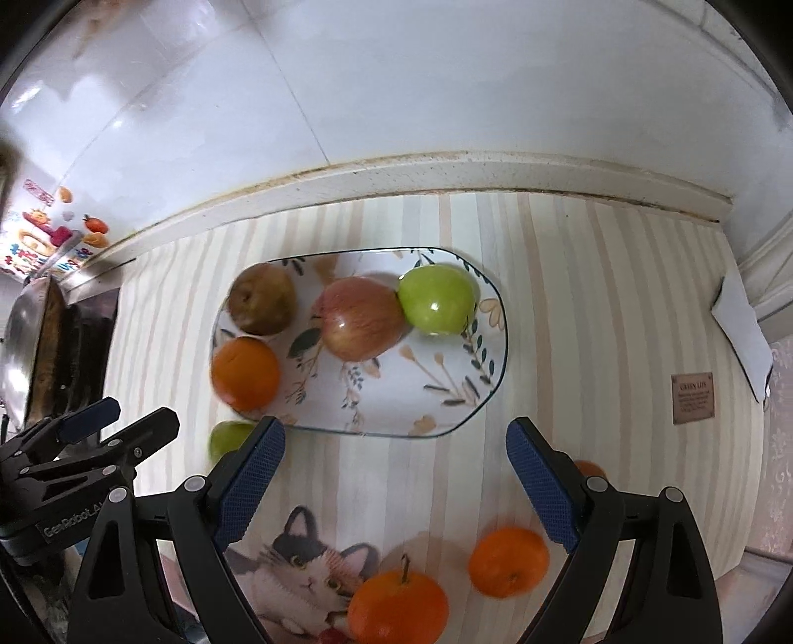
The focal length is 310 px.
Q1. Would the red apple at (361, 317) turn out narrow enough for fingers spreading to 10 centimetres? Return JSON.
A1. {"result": true}

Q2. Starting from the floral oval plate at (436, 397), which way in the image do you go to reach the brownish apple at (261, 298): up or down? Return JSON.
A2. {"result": "up"}

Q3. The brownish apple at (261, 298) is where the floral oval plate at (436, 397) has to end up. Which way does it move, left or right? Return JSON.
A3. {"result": "left"}

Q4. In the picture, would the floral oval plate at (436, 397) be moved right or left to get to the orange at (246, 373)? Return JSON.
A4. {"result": "left"}

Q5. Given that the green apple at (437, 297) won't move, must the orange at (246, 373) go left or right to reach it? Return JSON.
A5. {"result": "right"}

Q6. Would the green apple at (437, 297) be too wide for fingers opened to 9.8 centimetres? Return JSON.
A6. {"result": false}

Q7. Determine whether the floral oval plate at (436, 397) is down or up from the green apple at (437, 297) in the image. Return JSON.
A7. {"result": "down"}

